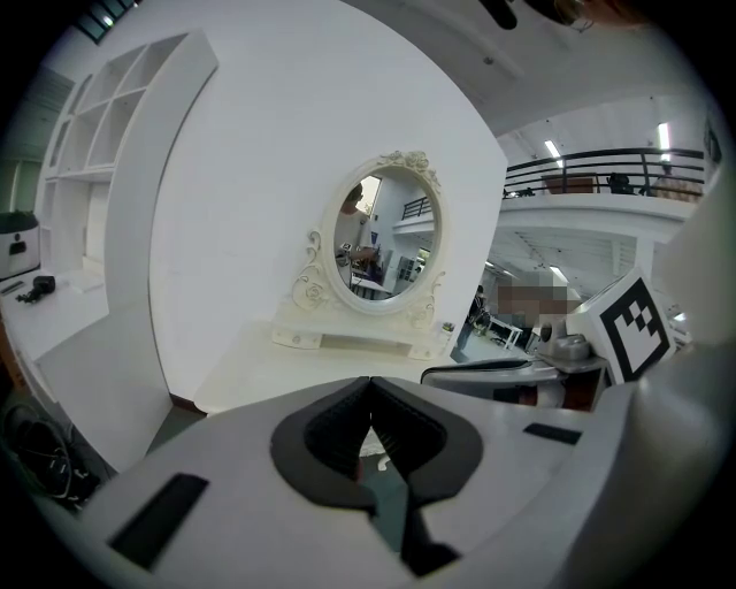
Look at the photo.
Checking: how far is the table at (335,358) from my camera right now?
The table at (335,358) sits about 23.4 in away.
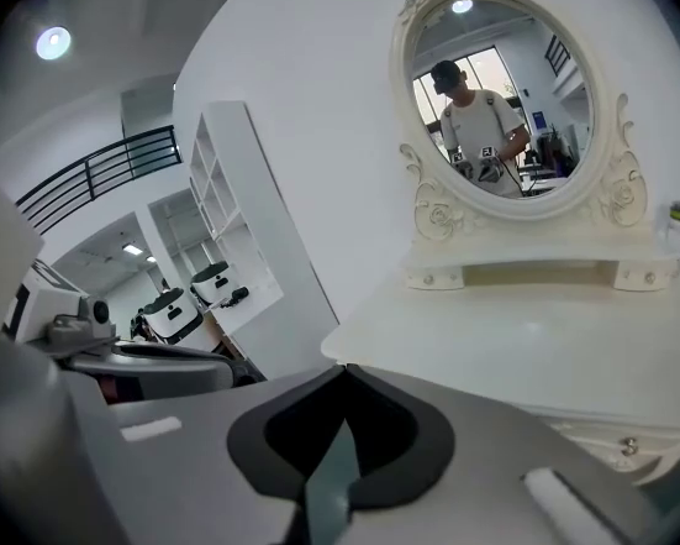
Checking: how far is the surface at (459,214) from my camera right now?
The surface at (459,214) sits about 17.5 in away.
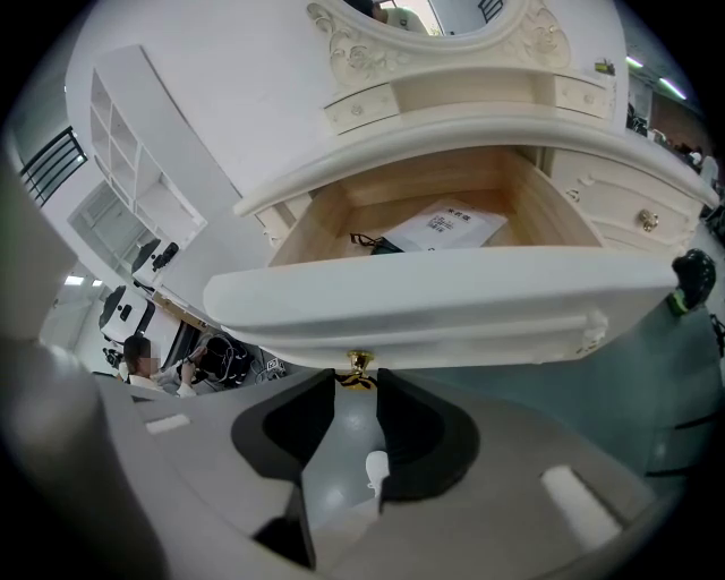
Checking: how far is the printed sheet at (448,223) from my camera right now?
The printed sheet at (448,223) sits about 8.1 in away.
